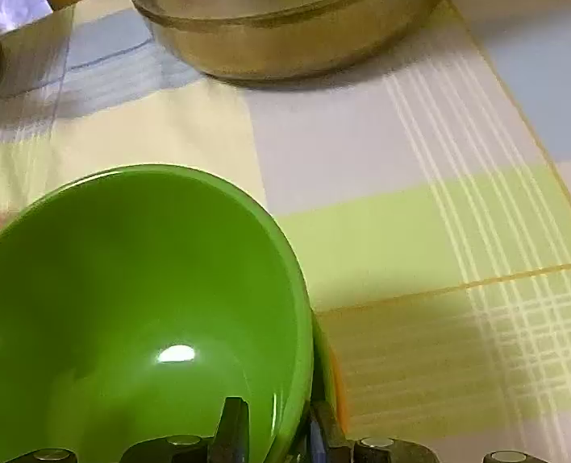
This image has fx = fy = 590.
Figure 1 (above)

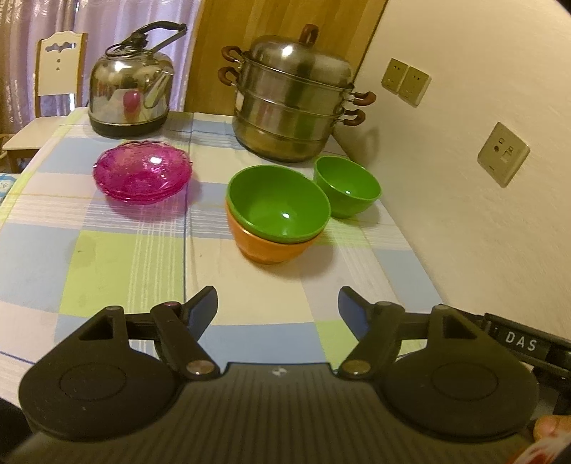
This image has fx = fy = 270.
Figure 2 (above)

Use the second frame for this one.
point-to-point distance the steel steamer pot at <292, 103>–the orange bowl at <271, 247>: 34 cm
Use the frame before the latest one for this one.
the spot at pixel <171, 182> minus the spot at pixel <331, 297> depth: -14 cm
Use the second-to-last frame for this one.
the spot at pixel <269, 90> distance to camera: 43 cm
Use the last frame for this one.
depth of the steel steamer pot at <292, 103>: 52 cm
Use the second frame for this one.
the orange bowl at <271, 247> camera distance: 34 cm
